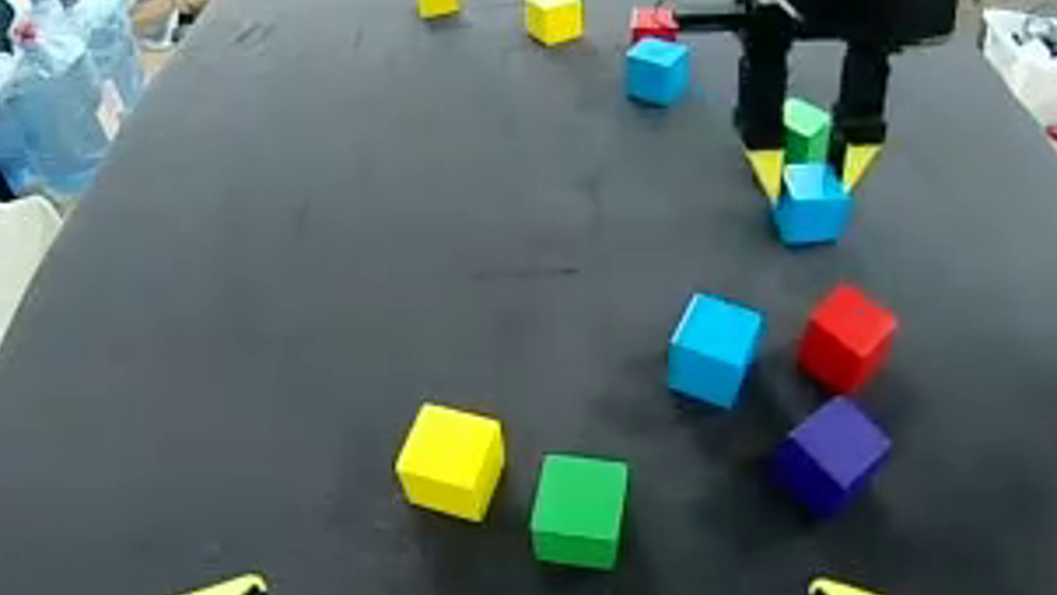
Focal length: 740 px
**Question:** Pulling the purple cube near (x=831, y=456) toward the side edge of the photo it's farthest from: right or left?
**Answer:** Left.

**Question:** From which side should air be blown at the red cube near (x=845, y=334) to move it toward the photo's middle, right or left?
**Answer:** Right.

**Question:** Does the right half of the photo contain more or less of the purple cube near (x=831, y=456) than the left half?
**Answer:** More.

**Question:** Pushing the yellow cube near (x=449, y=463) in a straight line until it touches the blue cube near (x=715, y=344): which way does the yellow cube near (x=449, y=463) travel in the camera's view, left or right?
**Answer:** Right.

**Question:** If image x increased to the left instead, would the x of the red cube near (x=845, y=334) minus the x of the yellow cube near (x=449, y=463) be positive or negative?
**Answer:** Negative.

